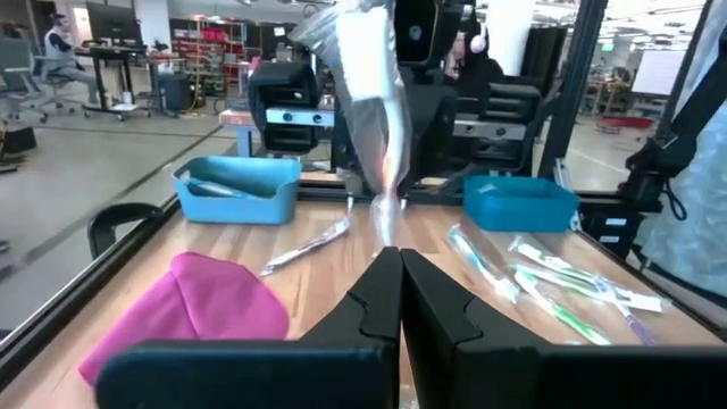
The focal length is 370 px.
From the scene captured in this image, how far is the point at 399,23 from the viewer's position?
227 mm

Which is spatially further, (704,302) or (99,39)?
(99,39)

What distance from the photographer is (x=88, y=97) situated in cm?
506.7

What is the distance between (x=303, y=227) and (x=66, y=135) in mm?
5403

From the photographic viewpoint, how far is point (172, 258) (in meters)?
0.51

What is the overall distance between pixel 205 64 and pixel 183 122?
33.69 inches

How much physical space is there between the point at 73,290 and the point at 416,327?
1.522 feet

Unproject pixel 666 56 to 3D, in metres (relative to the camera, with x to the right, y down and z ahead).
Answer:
(3.653, -1.839, 4.419)

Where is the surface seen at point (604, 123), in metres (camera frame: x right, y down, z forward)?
(3.317, -1.169, 5.052)

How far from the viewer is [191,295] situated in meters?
0.41

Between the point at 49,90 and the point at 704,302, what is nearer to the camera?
the point at 704,302

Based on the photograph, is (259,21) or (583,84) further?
(259,21)

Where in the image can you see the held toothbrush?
(393,125)

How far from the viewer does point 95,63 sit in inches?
189.16

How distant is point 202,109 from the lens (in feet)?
17.09

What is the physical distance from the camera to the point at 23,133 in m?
3.76

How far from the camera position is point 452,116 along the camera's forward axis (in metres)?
0.22

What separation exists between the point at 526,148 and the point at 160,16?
579.4cm
